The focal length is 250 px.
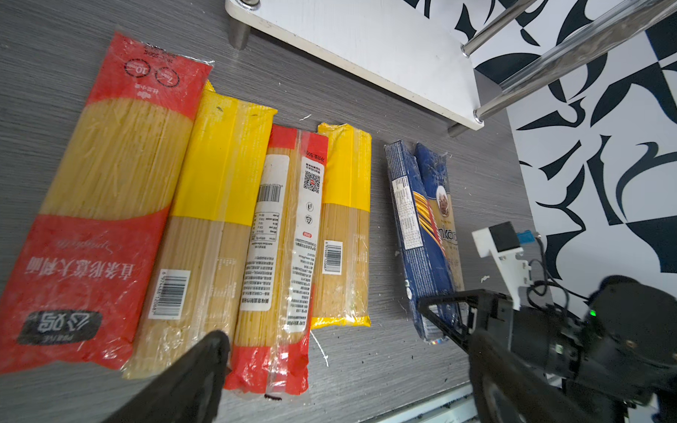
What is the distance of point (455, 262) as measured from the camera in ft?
1.375

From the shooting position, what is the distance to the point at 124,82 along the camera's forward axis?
0.236 meters

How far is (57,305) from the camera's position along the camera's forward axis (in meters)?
0.183

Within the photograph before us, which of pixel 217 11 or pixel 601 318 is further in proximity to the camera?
pixel 217 11

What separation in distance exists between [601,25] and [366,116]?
0.722 metres

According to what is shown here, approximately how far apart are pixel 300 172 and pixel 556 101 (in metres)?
0.829

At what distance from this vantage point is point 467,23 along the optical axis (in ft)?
2.065

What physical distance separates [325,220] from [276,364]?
154mm

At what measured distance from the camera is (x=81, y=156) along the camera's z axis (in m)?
0.208

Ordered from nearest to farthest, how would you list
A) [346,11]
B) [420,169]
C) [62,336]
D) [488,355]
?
1. [488,355]
2. [62,336]
3. [346,11]
4. [420,169]

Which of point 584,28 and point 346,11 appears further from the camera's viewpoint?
point 584,28

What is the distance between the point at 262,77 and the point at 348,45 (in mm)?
131

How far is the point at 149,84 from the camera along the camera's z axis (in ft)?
0.799

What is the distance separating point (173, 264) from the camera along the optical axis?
8.92 inches

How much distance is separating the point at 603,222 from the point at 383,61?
0.668 metres

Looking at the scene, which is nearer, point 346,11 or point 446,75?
point 346,11

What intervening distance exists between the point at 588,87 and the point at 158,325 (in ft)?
3.315

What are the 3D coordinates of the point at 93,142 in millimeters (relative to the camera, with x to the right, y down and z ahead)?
(-209, -55, 214)

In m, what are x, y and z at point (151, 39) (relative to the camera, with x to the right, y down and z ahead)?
(-0.214, -0.184, 0.283)

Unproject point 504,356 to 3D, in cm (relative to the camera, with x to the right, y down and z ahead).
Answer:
(4.8, 3.9, 7.1)

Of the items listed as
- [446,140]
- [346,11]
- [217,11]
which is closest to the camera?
[217,11]

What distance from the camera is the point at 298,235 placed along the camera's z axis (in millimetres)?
281

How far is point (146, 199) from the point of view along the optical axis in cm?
22.3
